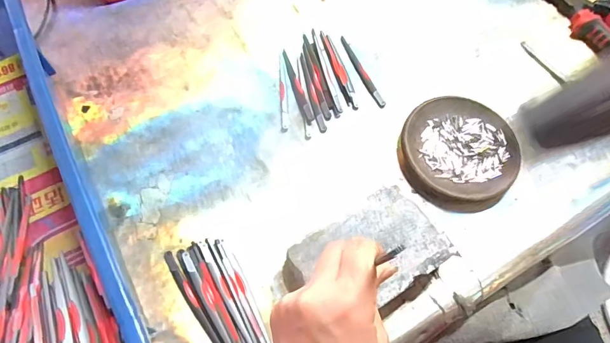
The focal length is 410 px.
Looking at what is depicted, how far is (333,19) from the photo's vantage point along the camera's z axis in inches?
19.24

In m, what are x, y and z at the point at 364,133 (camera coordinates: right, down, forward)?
(0.061, -0.039, 0.424)

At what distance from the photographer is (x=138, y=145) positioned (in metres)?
0.417

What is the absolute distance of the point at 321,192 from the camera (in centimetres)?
40.1

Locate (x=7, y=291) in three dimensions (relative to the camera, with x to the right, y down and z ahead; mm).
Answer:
(-240, 97, 332)

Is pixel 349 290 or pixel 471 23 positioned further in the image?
pixel 471 23

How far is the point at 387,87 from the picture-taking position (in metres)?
0.447

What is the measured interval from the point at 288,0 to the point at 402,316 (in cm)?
37.9

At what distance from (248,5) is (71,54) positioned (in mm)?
211

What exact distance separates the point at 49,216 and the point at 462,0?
0.521m

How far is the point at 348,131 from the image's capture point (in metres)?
0.426

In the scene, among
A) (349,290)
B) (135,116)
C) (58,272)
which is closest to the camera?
(349,290)

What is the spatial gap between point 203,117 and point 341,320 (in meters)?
0.280

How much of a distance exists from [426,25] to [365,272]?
36.6 cm

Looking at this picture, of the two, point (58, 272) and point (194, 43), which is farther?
point (194, 43)

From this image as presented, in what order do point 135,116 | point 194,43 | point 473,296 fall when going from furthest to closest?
point 194,43 > point 135,116 > point 473,296

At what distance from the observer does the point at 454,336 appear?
1.254 feet

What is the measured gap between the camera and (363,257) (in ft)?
0.810

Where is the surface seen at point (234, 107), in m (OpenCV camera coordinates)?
(-0.075, -0.069, 0.438)

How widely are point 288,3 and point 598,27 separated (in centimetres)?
35.4

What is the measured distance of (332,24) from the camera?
19.05 inches

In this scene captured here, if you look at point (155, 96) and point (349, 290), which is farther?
point (155, 96)

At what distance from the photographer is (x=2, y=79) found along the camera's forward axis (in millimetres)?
451
